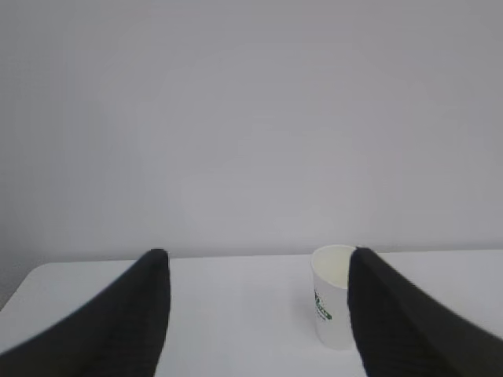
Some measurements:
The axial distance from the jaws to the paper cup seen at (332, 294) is 0.284 m.
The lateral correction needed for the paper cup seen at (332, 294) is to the right.
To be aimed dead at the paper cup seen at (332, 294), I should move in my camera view down.
